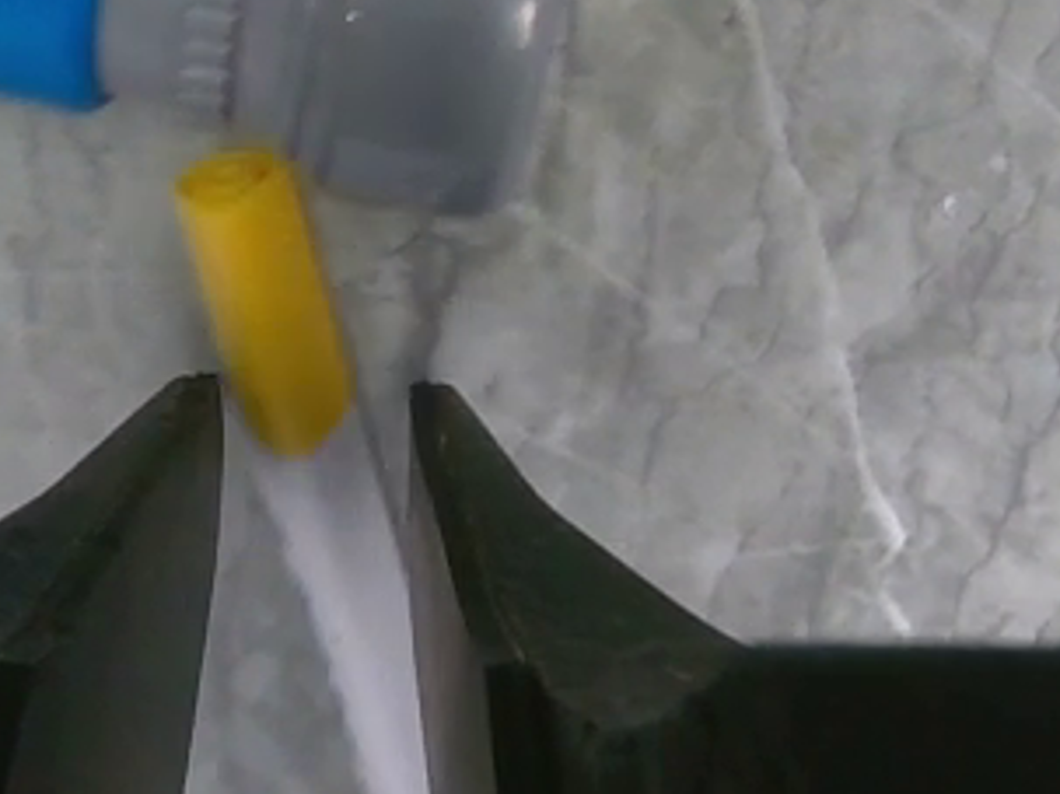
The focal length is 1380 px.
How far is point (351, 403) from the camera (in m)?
0.155
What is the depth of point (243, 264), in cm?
13.2
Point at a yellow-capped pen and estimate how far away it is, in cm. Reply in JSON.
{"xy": [264, 299], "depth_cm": 13.5}
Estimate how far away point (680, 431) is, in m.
0.157
